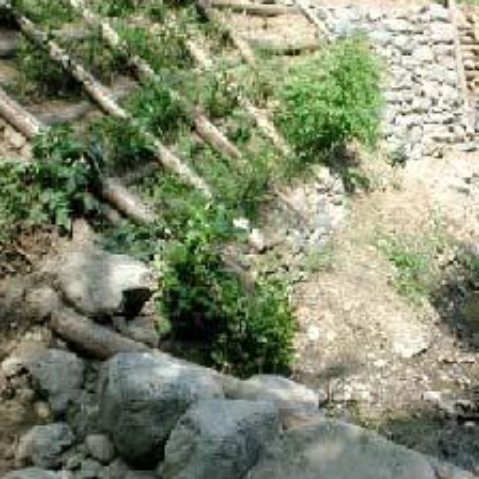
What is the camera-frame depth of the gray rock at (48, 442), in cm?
444.5
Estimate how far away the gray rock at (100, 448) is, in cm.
438.9
